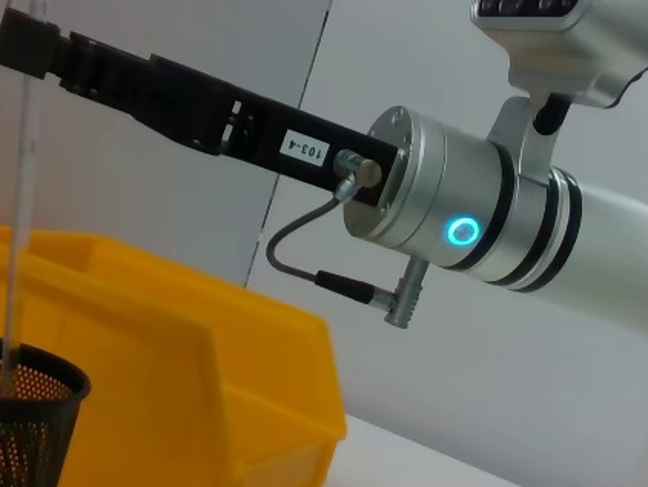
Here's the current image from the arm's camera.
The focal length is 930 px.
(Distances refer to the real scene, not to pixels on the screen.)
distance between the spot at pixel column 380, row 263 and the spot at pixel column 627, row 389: 0.246 meters.
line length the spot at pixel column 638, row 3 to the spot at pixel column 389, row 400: 0.565 meters.
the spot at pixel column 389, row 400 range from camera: 0.877 meters.
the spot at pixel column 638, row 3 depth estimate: 0.370 meters.
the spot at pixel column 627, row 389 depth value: 0.808 meters.
